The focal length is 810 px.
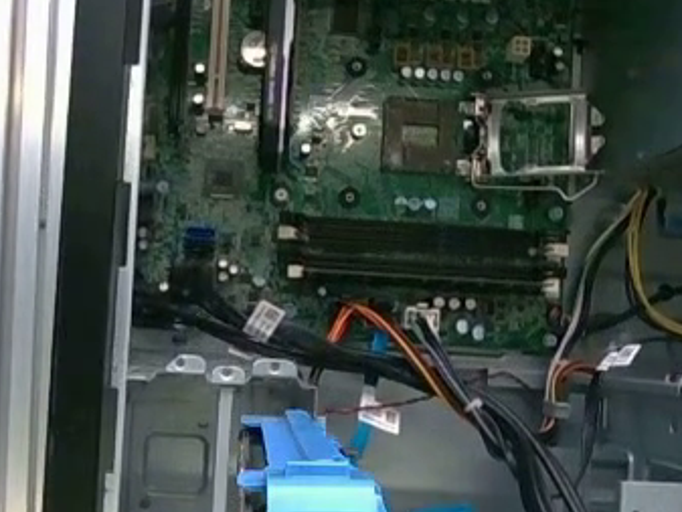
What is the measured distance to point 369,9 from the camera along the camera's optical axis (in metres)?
0.473

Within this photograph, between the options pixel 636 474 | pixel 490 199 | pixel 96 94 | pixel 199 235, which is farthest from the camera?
pixel 490 199

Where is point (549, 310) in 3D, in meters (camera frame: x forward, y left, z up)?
(0.464, -0.116, -0.031)

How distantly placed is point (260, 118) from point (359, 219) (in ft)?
0.258

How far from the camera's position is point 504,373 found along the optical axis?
0.466 metres

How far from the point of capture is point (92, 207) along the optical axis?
0.938 ft

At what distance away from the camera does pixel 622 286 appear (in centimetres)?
48.4

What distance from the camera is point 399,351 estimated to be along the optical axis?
41.1 centimetres

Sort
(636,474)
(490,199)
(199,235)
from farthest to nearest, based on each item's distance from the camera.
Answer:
(490,199), (199,235), (636,474)

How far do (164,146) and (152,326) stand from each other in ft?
0.332

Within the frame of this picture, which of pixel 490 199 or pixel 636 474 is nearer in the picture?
pixel 636 474

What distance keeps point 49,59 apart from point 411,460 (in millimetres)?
317

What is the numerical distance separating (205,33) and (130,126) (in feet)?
0.573

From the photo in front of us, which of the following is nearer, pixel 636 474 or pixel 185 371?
pixel 185 371

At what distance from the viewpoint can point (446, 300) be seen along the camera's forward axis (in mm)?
455

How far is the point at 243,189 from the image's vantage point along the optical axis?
1.485 ft

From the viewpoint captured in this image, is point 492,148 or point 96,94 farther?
point 492,148

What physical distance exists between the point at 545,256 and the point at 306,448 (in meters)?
0.329

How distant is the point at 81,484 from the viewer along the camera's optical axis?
276 mm

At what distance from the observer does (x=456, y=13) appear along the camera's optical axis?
478 millimetres

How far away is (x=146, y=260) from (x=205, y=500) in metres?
0.141

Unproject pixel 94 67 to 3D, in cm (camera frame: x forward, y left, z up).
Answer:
(29.1, 9.0, 6.9)

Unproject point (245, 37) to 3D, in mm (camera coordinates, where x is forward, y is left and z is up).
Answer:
(457, 54, 122)
